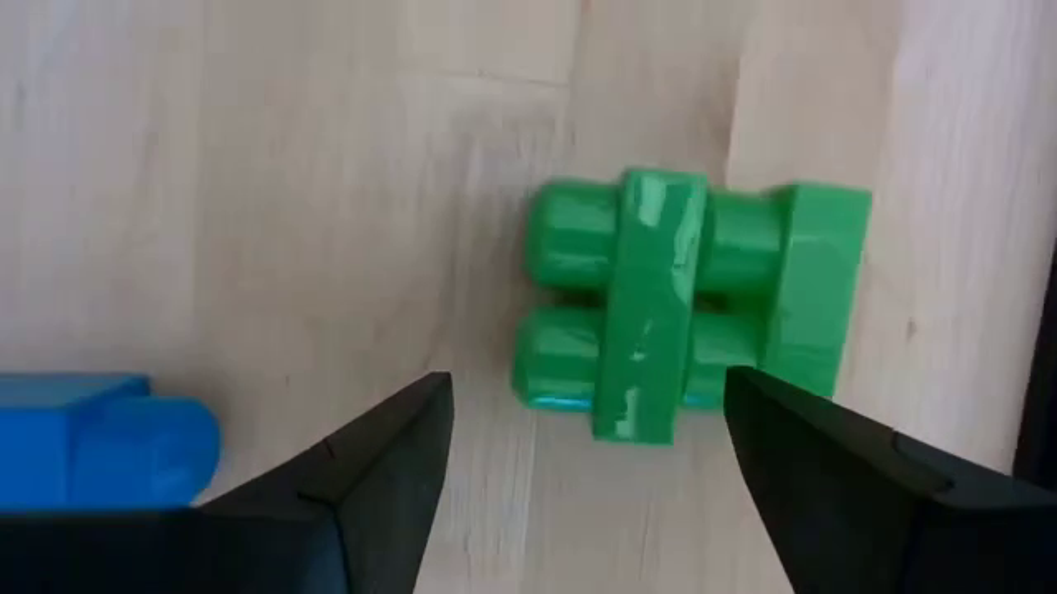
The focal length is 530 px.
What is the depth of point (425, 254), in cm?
14.6
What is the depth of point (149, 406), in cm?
12.2
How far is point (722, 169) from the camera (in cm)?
15.4
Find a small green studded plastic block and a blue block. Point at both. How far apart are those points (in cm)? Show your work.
Small green studded plastic block: pixel (714, 269), depth ≈ 12.8 cm
Blue block: pixel (108, 447), depth ≈ 11.2 cm
Offset in the image plane ≈ 14.0 cm
Depth offset = 12.8 − 11.2 = 1.6 cm
Distance = √(offset in the image plane² + depth offset²) = √(14.0² + 1.6²) = 14.1 cm
